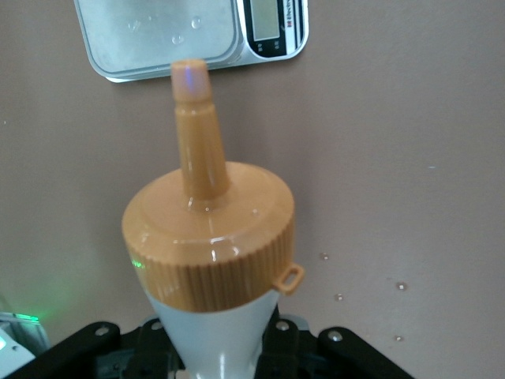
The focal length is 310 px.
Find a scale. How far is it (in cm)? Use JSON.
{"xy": [158, 35], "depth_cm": 26.0}
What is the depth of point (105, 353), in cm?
10.2
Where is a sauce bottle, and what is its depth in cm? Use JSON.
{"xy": [209, 238], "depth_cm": 7.2}
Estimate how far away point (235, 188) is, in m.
0.09
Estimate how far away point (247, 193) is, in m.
0.09
